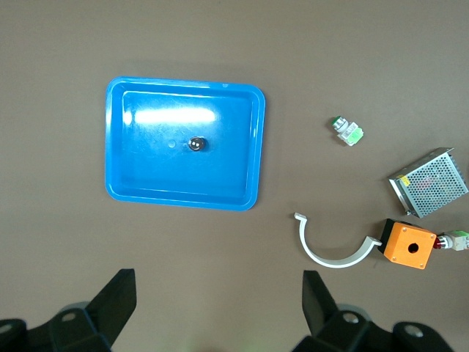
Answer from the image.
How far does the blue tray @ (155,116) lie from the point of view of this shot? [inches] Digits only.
24.3

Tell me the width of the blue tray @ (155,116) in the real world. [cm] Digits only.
33.2

